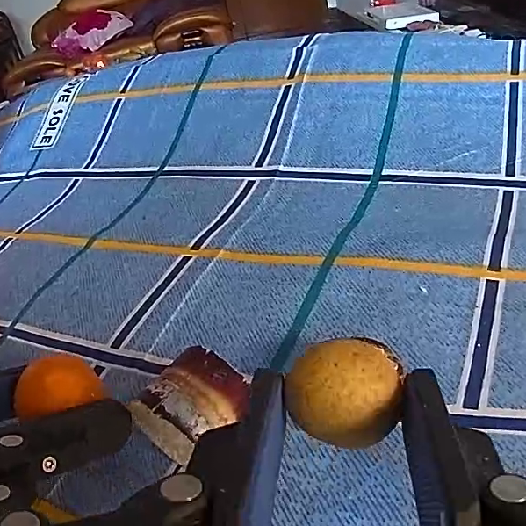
To reach the small yellow-brown fruit seen at (344, 384), which way would the orange seen at (57, 384) need to slide across the image, right or left?
Answer: right
From this view, does the small yellow-brown fruit seen at (344, 384) appear wider than 60 mm? (Y/N)
Answer: N
